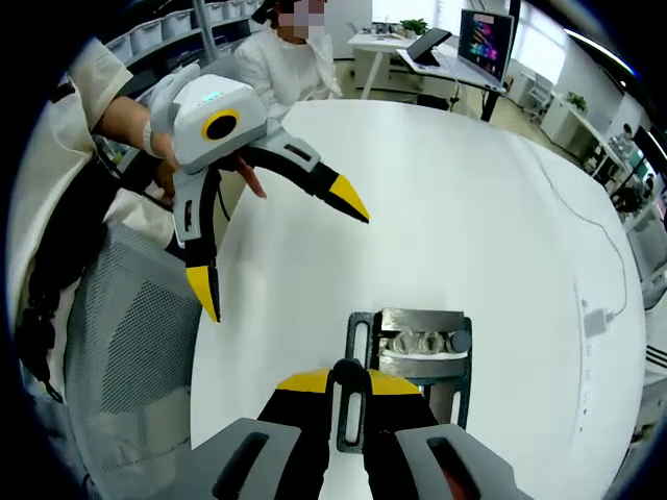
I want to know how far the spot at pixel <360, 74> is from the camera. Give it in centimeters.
202.4 cm or so.
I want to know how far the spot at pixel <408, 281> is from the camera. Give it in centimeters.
24.0 cm or so.
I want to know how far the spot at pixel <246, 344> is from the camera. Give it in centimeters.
21.6 cm or so.
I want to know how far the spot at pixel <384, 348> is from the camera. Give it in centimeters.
18.0 cm or so.
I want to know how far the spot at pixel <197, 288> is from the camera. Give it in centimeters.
14.5 cm or so.
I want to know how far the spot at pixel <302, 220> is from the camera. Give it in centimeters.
28.1 cm or so.
